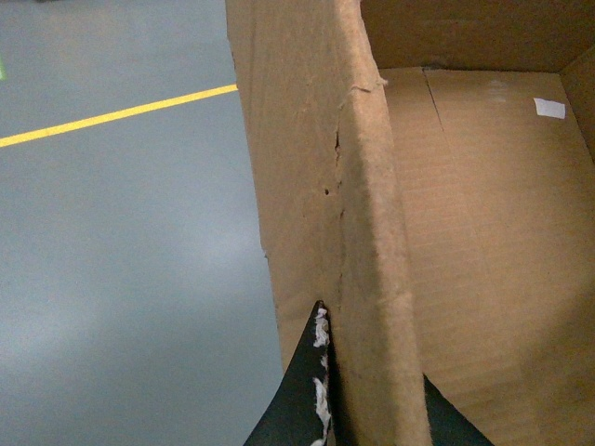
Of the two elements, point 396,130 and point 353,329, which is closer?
point 353,329

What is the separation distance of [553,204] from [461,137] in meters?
0.090

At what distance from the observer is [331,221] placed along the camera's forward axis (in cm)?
7.8

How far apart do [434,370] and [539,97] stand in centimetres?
25.3

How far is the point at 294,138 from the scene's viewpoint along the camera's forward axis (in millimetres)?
98

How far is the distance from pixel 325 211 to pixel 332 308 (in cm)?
2.2

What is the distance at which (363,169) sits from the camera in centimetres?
6.0

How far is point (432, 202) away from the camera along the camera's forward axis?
273 mm

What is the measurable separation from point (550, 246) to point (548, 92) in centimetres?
14.5

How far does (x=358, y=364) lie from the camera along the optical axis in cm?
6.8

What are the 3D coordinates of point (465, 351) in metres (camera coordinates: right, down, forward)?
(0.103, 0.079, 0.245)

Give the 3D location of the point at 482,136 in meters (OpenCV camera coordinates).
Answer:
(0.140, -0.076, 0.300)

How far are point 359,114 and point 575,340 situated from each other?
29.6 cm

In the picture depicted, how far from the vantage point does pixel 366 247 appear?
2.39 inches

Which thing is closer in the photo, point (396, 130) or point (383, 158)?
point (383, 158)

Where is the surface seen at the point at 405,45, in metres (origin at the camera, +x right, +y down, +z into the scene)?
(0.073, -0.138, 0.276)

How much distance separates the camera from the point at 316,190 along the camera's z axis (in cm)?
8.5

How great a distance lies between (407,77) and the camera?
300mm

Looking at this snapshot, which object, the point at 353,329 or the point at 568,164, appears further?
the point at 568,164

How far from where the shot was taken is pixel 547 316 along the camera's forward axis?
0.266 metres

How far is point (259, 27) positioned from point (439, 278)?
19.3cm
